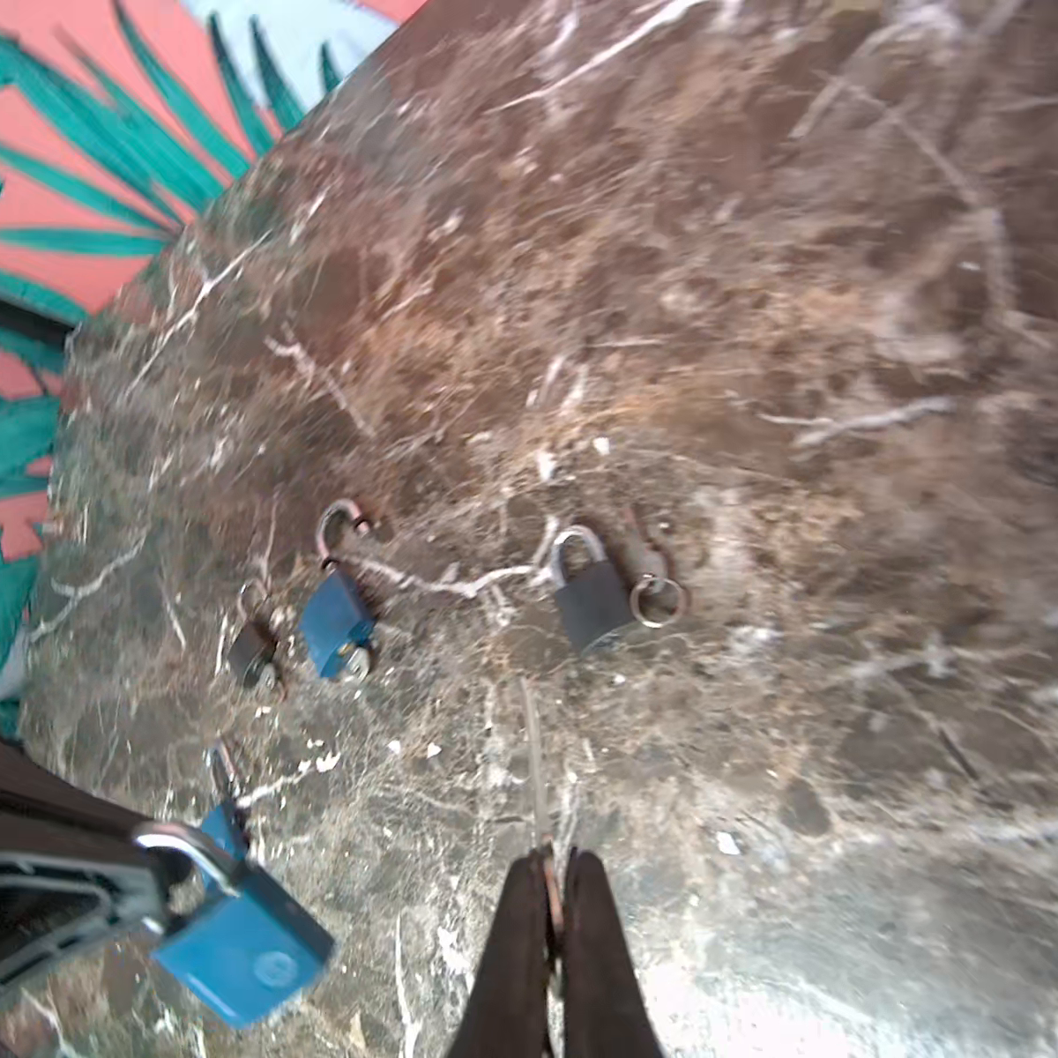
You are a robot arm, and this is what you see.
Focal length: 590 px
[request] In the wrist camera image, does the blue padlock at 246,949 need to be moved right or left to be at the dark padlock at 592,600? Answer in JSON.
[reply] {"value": "right"}
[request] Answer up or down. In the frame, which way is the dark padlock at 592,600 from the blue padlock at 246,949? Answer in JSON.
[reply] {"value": "up"}
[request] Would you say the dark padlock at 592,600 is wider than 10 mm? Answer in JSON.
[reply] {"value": true}
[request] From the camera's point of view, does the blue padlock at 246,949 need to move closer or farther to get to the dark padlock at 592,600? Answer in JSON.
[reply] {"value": "farther"}
